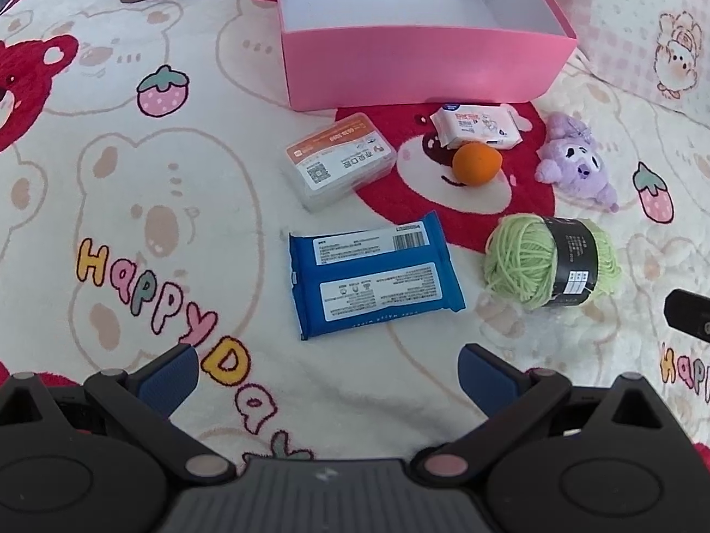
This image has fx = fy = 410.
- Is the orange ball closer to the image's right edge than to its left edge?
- yes
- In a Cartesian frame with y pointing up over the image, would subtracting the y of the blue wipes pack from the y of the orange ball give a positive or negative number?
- positive
